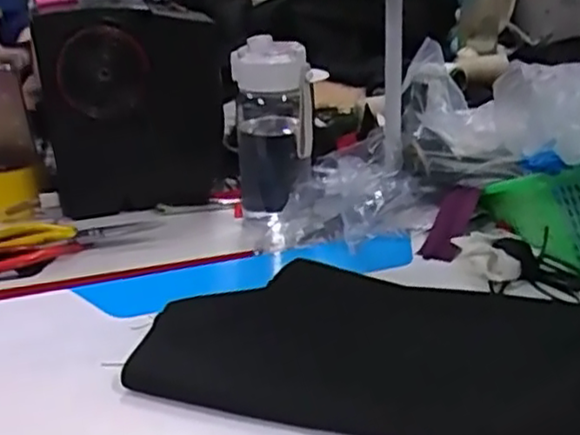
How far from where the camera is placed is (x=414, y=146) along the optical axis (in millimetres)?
690

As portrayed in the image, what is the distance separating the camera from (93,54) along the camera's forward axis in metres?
0.634

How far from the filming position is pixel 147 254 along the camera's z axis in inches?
26.20

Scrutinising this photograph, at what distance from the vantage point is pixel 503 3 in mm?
1376

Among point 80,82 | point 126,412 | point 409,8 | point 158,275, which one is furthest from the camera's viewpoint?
point 409,8

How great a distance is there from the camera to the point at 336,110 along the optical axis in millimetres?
1126

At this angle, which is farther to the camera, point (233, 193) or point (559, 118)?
point (233, 193)

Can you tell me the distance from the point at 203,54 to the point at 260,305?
0.402 metres

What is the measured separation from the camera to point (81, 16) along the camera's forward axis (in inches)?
25.38

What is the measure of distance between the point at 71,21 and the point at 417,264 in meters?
0.396

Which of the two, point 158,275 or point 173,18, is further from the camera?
point 173,18

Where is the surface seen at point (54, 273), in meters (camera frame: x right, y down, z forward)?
(-0.217, 0.052, 0.636)

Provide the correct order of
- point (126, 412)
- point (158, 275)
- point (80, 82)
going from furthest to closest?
point (80, 82) → point (158, 275) → point (126, 412)

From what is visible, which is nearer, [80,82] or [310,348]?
[310,348]

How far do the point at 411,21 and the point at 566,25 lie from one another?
0.329 metres

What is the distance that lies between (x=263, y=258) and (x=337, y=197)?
9.4 centimetres

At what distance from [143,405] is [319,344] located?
11.9 centimetres

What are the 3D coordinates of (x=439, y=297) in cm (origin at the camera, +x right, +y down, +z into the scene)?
(10.4, 5.6, 48.5)

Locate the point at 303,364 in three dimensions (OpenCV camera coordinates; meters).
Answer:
(0.008, 0.096, 0.451)

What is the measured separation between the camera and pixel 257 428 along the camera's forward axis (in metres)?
0.417

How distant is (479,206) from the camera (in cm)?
65.7

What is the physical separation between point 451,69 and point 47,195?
0.725 m

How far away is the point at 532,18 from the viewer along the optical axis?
1.570 meters
